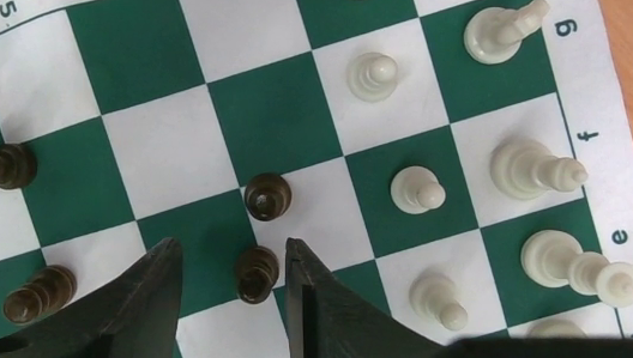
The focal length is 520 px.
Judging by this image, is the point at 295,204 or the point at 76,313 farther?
the point at 295,204

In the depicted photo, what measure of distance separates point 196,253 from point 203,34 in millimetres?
75

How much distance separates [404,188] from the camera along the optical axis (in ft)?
0.567

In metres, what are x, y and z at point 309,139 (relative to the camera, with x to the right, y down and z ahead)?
(-0.003, -0.013, 0.176)

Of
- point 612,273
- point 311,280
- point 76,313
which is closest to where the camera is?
point 76,313

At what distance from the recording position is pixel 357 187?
0.179 m

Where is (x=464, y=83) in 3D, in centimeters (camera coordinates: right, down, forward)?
(4.9, -3.2, 17.9)

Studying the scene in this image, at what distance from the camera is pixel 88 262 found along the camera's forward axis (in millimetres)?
171

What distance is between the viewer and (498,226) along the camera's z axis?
18.4 cm

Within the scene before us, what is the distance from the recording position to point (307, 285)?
0.338 feet

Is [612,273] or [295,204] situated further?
[295,204]

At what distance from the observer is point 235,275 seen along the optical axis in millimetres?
172

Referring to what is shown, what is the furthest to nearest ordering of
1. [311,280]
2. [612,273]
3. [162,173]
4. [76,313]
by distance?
1. [162,173]
2. [612,273]
3. [311,280]
4. [76,313]

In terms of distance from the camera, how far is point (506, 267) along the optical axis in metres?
0.186

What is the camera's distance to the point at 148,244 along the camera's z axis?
0.567ft

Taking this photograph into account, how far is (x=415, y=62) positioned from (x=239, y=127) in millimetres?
63

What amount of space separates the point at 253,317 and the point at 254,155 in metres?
0.057

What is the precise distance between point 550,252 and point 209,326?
0.382 feet

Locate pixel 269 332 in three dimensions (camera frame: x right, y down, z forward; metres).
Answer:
(-0.017, 0.054, 0.179)

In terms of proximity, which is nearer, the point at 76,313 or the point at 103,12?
the point at 76,313

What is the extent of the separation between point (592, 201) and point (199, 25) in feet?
0.477

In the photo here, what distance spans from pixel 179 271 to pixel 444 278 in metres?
0.092

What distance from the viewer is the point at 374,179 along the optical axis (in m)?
0.179
